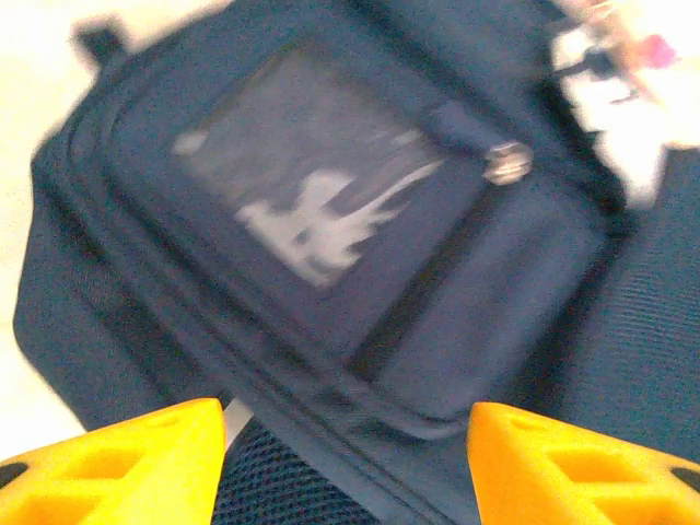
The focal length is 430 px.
[INFO] point (555, 278) distance from viewpoint: 16.6 cm
[INFO] depth to point (480, 131): 18.3 cm
[INFO] d(point (358, 168), point (480, 131)): 5.5 cm
[INFO] straight-line distance point (567, 212) to point (643, 221): 3.6 cm
[INFO] distance between point (500, 23) and point (76, 43): 22.5 cm
[INFO] point (76, 43) or point (567, 212) in front: Point (567, 212)
